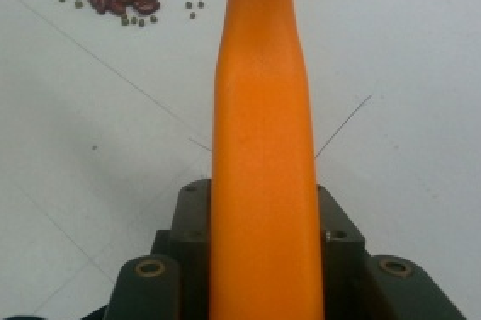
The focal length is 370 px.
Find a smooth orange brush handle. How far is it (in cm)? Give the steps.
Location: (265, 269)
Endpoints: (213, 188), (315, 188)
Apparent span = 315 - 213 = 102 px
Actual span: about 2.2 cm
Depth = focal length * actual span / apparent span = 370 * 2.2 / 102 = 8.0 cm
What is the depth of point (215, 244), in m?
0.08
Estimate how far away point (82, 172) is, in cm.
20.8
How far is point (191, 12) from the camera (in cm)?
26.6
